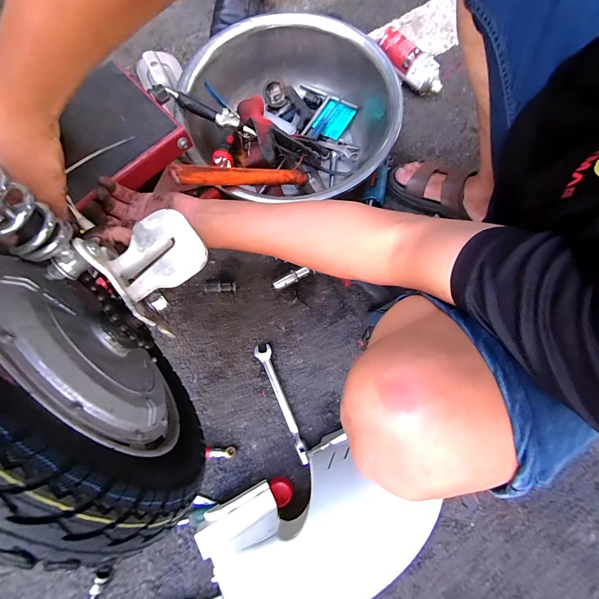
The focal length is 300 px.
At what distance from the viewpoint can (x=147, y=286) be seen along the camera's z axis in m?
0.314

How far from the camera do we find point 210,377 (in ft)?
1.933

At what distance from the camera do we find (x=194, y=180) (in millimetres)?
461

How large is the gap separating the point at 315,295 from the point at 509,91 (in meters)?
0.423

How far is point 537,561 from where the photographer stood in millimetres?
514

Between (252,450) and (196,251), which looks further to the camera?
(252,450)

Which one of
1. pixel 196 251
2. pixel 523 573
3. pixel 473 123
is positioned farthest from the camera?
pixel 473 123

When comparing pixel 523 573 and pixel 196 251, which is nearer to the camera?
pixel 196 251

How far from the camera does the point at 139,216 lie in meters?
0.383

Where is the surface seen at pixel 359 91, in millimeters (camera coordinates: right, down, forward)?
(134, -463, 677)

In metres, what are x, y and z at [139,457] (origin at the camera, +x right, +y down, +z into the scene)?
(-0.136, 0.134, 0.258)

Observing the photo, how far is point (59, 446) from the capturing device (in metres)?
0.182

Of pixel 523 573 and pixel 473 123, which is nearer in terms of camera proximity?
pixel 523 573

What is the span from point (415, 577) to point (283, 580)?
0.229 m

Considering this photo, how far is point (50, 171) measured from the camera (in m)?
0.259

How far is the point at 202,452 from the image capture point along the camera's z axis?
14.20 inches

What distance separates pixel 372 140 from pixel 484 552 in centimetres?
80.8

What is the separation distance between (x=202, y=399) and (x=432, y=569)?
1.594 ft

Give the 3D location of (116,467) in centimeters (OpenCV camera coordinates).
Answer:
(-12.9, 11.9, 21.6)

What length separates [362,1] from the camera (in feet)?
2.678

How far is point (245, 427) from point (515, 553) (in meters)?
0.506

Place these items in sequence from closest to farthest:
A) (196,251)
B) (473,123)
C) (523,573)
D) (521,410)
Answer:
1. (521,410)
2. (196,251)
3. (523,573)
4. (473,123)

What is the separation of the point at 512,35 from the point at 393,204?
1.085 feet
